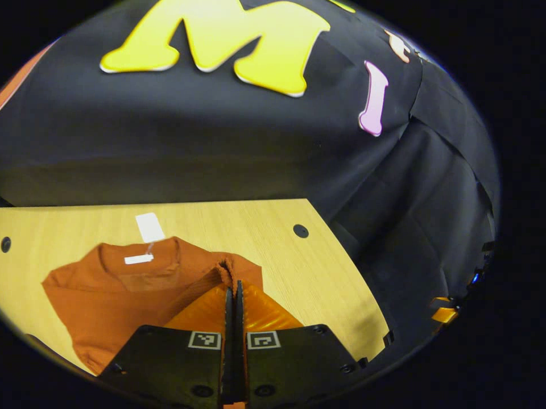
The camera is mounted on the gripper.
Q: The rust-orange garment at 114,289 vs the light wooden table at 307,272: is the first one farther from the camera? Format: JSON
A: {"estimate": false}
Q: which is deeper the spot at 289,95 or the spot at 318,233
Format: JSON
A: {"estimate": "spot at 318,233"}
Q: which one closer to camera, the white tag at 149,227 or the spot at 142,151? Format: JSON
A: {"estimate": "spot at 142,151"}
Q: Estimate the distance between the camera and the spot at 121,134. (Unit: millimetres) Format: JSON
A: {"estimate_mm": 212}
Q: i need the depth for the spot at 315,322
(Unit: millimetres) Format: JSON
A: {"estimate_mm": 319}
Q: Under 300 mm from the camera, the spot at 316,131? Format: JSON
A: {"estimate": false}
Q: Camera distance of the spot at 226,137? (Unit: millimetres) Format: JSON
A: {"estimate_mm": 330}
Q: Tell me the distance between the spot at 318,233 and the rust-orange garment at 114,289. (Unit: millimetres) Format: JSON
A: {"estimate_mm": 587}
